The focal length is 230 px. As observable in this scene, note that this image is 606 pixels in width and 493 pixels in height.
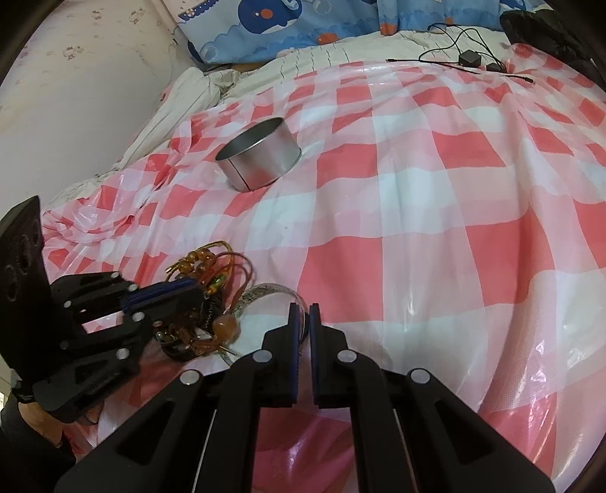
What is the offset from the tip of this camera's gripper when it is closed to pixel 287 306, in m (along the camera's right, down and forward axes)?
(-0.012, -0.005, 0.011)

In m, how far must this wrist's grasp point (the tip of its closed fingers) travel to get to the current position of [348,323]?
0.024

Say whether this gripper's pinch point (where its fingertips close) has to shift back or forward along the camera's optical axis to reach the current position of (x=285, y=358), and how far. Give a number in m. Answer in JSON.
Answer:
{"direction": "back", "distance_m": 0.049}

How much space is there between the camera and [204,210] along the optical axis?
0.255 metres

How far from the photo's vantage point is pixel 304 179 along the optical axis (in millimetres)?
205

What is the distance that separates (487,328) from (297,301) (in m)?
0.108

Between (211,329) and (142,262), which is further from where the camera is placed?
(142,262)

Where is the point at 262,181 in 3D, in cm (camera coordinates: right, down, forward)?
(-4.7, -8.2, 24.9)

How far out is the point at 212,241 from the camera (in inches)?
8.52

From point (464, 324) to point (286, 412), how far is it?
0.318 feet

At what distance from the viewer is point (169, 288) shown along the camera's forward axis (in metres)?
0.134

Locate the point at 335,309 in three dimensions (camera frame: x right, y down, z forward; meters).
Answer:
(0.017, 0.031, 0.129)

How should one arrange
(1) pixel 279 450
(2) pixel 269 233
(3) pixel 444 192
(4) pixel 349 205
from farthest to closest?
(2) pixel 269 233 > (4) pixel 349 205 > (3) pixel 444 192 > (1) pixel 279 450

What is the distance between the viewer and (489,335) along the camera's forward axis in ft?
0.254

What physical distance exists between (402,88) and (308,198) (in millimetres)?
248

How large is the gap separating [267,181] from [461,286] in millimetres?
217

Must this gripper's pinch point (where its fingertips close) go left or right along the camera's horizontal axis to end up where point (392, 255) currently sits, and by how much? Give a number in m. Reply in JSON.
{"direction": "right", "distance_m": 0.051}

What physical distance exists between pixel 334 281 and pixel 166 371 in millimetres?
146

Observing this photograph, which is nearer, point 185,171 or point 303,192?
point 303,192

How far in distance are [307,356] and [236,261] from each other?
0.103 metres

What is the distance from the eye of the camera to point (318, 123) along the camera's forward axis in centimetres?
29.1

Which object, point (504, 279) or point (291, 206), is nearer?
point (504, 279)

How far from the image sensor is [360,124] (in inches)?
8.68

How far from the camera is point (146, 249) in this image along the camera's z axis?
23.8cm

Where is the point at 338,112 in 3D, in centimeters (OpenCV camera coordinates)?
(4.9, -20.2, 28.6)

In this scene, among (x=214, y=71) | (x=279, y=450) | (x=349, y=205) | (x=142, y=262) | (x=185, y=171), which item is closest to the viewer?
(x=279, y=450)

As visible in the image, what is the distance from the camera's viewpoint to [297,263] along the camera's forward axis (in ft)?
0.520
